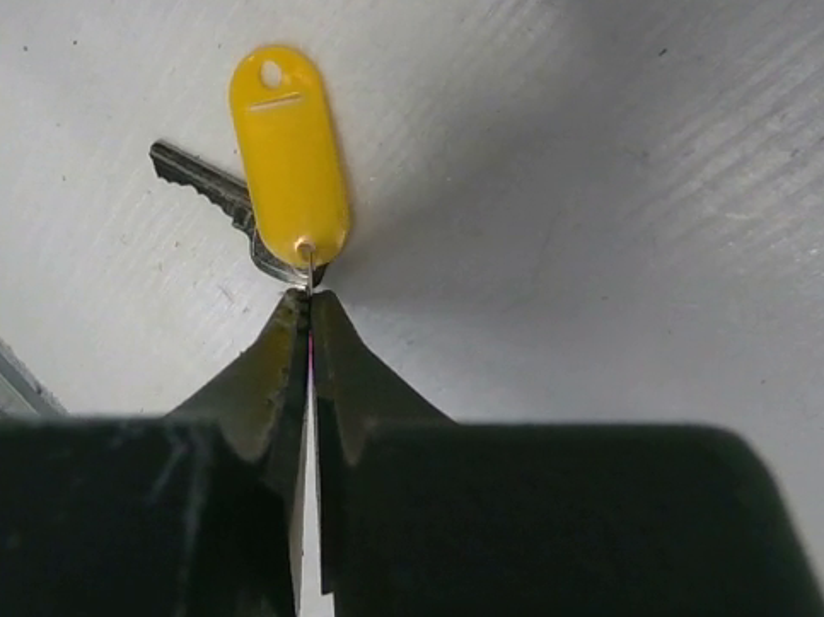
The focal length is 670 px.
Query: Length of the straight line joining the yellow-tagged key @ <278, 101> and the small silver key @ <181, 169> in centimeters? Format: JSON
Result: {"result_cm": 3.4}
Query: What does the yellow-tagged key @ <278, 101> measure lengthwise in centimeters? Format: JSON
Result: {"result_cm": 4.8}
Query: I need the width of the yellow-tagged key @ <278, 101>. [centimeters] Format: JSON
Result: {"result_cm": 2.0}
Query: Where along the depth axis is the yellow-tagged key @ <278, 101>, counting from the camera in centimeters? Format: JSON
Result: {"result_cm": 14.0}
